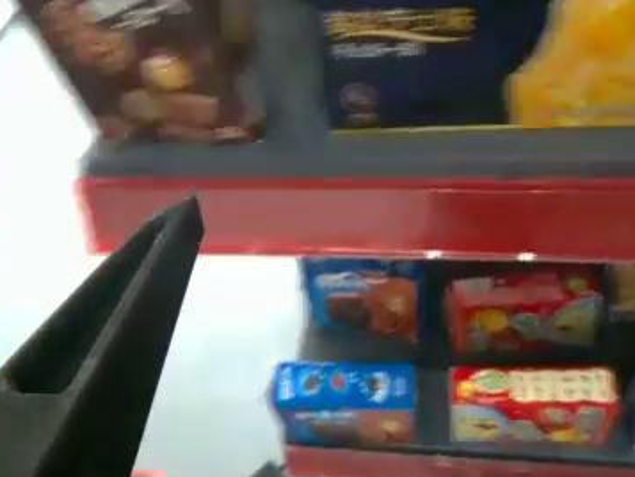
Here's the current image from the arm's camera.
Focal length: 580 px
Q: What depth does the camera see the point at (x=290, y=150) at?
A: 27.3 centimetres.
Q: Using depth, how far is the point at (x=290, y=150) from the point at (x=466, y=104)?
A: 8.2 centimetres.
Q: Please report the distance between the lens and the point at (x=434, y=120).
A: 26.0 centimetres.
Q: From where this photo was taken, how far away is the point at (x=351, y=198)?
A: 26.0 centimetres.
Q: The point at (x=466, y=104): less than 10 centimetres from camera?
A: Nope.
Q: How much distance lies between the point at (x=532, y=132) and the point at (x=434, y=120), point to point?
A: 4.3 centimetres.
